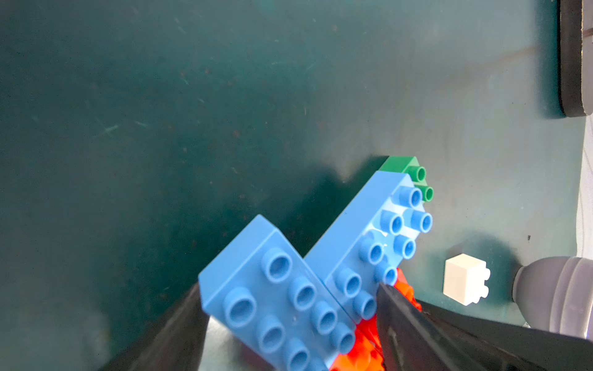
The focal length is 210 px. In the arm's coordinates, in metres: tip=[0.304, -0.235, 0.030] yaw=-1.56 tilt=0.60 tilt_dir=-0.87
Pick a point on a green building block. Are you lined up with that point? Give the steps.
Green building block: at (398, 164)
Going straight down, the gripper lands at: (294, 298)
Error right in the image ≈ 0.081 m
Error up in the image ≈ 0.056 m
Image right, in the arm's axes = (cos(yaw), sin(yaw)) = (cos(-1.56), sin(-1.56)) = (0.011, -1.000)
Image up, in the arm's axes = (-sin(yaw), cos(yaw)) = (1.000, 0.011)
Move = error right × image right + error up × image up = 0.081 × (0.011, -1.000) + 0.056 × (1.000, 0.011) = (0.057, -0.080) m
Goal = tip + move = (0.304, -0.235) + (0.057, -0.080) = (0.361, -0.315) m
Distance to move = √(0.057² + (-0.080)²) = 0.098 m
Lined up (within 0.02 m)? 0.098 ≥ 0.02, so no
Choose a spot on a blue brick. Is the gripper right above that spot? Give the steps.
Blue brick: at (264, 294)
Going straight down, the gripper lands at: (294, 298)
Error right in the image ≈ -0.020 m
Error up in the image ≈ 0.016 m
Image right, in the arm's axes = (cos(yaw), sin(yaw)) = (cos(-1.56), sin(-1.56)) = (0.011, -1.000)
Image up, in the arm's axes = (-sin(yaw), cos(yaw)) = (1.000, 0.011)
Move = error right × image right + error up × image up = -0.020 × (0.011, -1.000) + 0.016 × (1.000, 0.011) = (0.016, 0.020) m
Goal = tip + move = (0.304, -0.235) + (0.016, 0.020) = (0.320, -0.215) m
Distance to move = √(0.016² + 0.020²) = 0.026 m
Lined up (within 0.02 m)? 0.026 ≥ 0.02, so no
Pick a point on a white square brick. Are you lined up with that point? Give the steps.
White square brick: at (466, 271)
Going straight down, the gripper lands at: (294, 298)
Error right in the image ≈ 0.172 m
Error up in the image ≈ -0.033 m (measured in the arm's xy plane; from this camera angle, the point appears above the landing spot)
Image right, in the arm's axes = (cos(yaw), sin(yaw)) = (cos(-1.56), sin(-1.56)) = (0.011, -1.000)
Image up, in the arm's axes = (-sin(yaw), cos(yaw)) = (1.000, 0.011)
Move = error right × image right + error up × image up = 0.172 × (0.011, -1.000) + (-0.033) × (1.000, 0.011) = (-0.031, -0.172) m
Goal = tip + move = (0.304, -0.235) + (-0.031, -0.172) = (0.273, -0.407) m
Distance to move = √((-0.031)² + (-0.172)²) = 0.175 m
Lined up (within 0.02 m)? 0.175 ≥ 0.02, so no
